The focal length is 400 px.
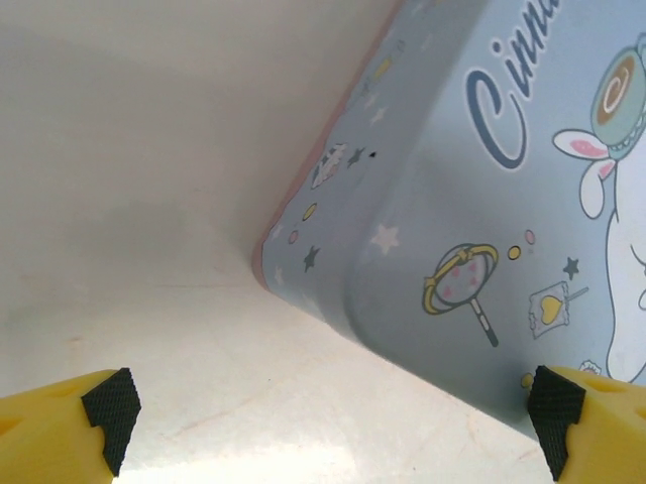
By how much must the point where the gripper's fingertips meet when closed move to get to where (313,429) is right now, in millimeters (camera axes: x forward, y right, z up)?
(58, -6, -38)

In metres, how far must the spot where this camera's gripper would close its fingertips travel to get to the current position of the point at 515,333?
0.046

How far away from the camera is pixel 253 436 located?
0.142 m

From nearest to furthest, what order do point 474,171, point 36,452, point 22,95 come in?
point 36,452
point 474,171
point 22,95

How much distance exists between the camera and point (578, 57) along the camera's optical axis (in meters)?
0.104

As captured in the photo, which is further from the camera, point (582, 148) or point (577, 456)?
point (582, 148)

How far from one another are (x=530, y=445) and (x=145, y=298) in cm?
20.0

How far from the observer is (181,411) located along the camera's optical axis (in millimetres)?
131

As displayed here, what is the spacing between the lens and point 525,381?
0.096 meters

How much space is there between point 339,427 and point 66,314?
0.106 metres

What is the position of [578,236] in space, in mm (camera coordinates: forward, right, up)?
(103, 67, 1)

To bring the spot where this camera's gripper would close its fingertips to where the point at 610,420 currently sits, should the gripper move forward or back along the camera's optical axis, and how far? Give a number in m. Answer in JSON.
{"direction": "back", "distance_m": 0.025}

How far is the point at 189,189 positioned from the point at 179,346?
0.172 feet

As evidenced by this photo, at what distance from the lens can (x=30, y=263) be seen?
114mm

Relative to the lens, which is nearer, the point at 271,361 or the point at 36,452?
the point at 36,452

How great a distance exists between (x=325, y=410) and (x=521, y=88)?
0.419 ft

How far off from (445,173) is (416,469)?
0.145m

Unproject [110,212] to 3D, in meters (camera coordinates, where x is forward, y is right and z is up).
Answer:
(0.122, -0.066, 0.009)

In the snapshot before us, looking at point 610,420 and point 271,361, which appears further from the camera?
point 271,361

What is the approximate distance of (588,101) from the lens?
106 mm

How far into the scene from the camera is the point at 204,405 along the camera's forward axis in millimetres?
134

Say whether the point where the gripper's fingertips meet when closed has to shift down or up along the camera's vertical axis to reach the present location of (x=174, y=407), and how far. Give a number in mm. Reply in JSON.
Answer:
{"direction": "down", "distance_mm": 21}

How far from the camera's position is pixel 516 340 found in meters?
0.094

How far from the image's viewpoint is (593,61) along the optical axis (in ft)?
0.350

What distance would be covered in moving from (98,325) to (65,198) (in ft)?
0.130

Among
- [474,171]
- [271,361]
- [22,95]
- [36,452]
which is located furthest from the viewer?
[271,361]

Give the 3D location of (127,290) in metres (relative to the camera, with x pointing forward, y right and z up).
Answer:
(0.124, -0.062, -0.016)
